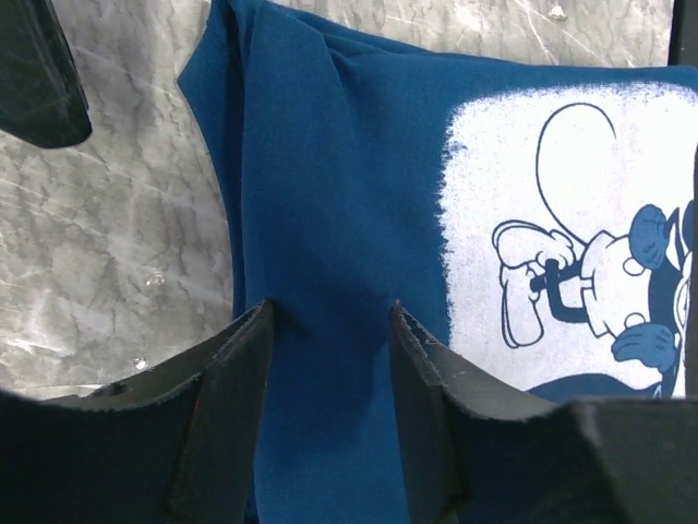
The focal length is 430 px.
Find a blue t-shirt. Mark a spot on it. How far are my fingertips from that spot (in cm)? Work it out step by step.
Where the fingertips would meet: pixel (330, 315), depth ≈ 14.9 cm
Blue t-shirt: pixel (513, 199), depth ≈ 16.4 cm
Ahead = object depth - fingertip depth = 16.4 - 14.9 = 1.5 cm
Right of the fingertips ≈ 7.0 cm
Down from the fingertips ≈ -4.3 cm
Distance = √(ahead² + right² + down²) = √(1.5² + 7.0² + (-4.3)²) = 8.4 cm
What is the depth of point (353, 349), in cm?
15.6
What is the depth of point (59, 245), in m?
0.154
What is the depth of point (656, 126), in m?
0.168
